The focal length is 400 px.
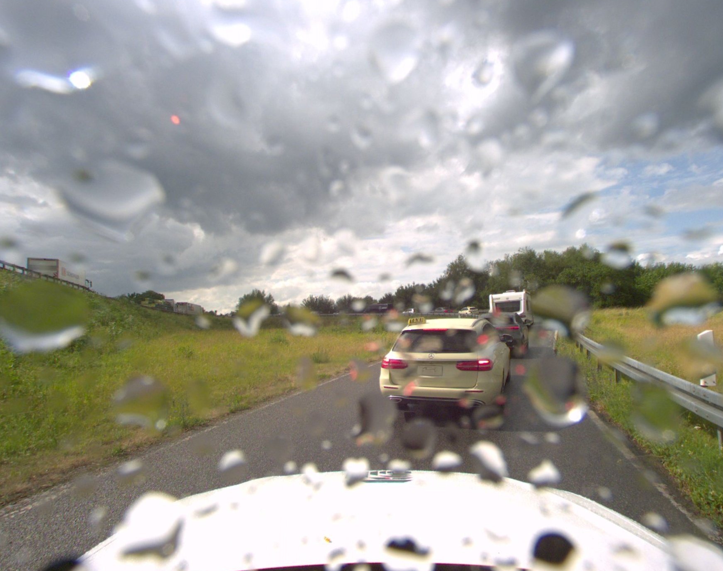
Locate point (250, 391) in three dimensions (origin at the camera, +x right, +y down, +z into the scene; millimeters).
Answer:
(-2494, 2386, 9089)

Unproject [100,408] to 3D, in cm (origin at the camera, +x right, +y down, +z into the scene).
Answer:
(-512, 240, 793)

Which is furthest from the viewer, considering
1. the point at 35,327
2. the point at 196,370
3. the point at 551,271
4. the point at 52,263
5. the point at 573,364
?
the point at 551,271

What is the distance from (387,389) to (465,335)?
1.35m

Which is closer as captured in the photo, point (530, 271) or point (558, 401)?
point (558, 401)

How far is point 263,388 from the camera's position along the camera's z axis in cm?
934

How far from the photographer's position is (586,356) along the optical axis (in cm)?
1125

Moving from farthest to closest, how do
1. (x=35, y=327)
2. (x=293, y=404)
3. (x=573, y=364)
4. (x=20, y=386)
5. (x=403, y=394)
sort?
1. (x=35, y=327)
2. (x=573, y=364)
3. (x=20, y=386)
4. (x=293, y=404)
5. (x=403, y=394)

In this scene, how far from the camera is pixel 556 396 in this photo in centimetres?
696

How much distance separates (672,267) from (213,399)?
251ft

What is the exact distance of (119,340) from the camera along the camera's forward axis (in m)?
21.0

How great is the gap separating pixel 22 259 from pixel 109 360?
114 feet

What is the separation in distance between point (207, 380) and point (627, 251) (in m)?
73.4

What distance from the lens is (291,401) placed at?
24.6 feet

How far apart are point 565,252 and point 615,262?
551 inches

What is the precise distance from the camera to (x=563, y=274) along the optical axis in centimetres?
6476

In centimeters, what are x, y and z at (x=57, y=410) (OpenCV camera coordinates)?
(-554, 227, 741)

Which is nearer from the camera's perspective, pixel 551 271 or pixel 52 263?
pixel 52 263

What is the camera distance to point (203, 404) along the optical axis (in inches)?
311

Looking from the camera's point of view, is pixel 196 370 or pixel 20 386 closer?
pixel 20 386

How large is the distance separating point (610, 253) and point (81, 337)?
74.5 meters

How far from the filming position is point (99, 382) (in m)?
9.13

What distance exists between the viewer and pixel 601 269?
58.8m
